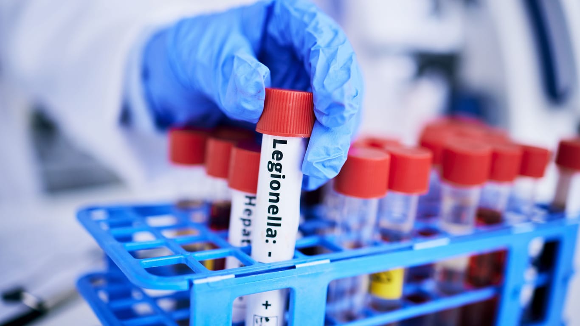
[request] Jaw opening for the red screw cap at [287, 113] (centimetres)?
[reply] 1.7
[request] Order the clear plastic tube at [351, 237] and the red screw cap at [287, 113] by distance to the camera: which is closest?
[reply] red screw cap
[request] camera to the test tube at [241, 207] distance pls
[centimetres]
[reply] 18.6
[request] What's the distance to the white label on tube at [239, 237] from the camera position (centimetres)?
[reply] 18.7
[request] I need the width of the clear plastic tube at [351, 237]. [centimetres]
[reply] 1.3
